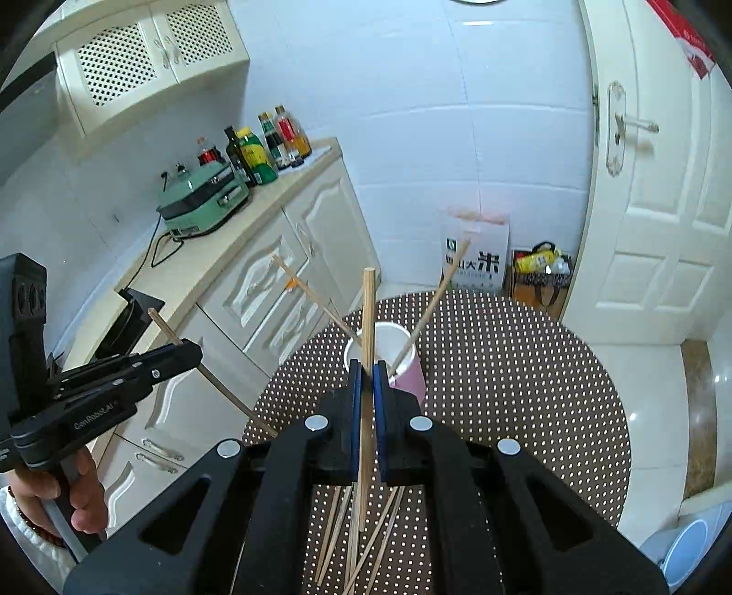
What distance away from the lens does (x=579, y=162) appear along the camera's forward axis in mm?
651

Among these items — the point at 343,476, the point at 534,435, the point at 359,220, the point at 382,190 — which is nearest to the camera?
the point at 343,476

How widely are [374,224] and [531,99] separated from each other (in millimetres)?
865

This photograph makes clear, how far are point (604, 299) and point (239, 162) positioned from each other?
4.679 ft

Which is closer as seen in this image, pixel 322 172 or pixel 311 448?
pixel 311 448

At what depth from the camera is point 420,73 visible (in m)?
0.674

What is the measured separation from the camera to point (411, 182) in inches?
40.15

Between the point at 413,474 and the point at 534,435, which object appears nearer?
the point at 413,474

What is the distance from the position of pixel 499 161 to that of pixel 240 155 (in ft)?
2.998

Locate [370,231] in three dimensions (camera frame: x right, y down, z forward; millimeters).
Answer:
(22, -316, 1313)

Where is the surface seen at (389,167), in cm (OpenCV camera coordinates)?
(9.2, -50.6, 101.0)

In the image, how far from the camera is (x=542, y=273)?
916 millimetres

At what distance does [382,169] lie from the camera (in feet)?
3.365

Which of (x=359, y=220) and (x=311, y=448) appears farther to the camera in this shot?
(x=359, y=220)

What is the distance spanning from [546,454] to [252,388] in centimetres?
79.3

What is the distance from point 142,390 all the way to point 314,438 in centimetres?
11.0

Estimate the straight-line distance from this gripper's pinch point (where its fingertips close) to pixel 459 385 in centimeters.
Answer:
26.7

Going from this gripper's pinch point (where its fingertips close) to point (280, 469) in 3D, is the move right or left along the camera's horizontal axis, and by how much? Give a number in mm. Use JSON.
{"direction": "left", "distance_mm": 22}

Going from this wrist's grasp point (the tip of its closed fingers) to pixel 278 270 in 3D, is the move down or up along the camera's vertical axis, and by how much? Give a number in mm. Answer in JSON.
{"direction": "up", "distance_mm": 125}

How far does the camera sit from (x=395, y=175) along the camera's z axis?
3.370ft

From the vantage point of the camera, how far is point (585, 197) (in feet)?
2.372

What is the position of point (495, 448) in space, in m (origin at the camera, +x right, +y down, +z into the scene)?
(0.036, 0.042, 0.065)

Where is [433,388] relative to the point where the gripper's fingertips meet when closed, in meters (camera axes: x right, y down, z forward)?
(0.090, 0.085, 0.231)

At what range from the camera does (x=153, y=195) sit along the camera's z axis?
33.53 inches

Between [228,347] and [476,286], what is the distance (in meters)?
0.907

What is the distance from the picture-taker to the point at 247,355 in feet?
2.530

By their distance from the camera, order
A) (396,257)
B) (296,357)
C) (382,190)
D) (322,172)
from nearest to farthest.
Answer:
(296,357) → (322,172) → (382,190) → (396,257)
